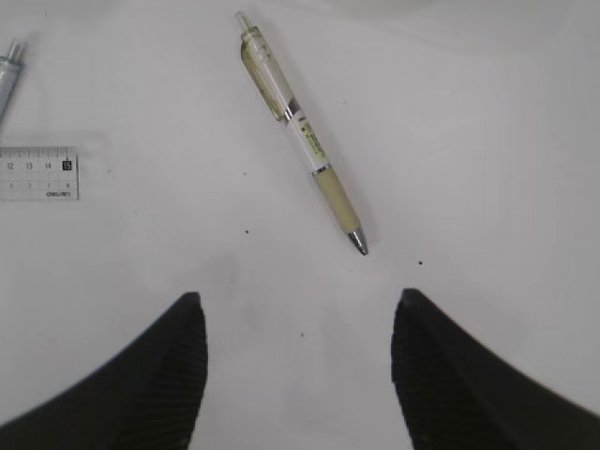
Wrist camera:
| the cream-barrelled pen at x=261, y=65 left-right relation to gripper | left |
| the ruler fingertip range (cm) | 20.5 |
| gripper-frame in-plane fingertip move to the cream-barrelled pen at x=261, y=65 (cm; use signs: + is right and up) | (-1.7, 4.1) |
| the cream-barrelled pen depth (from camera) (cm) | 24.6 |
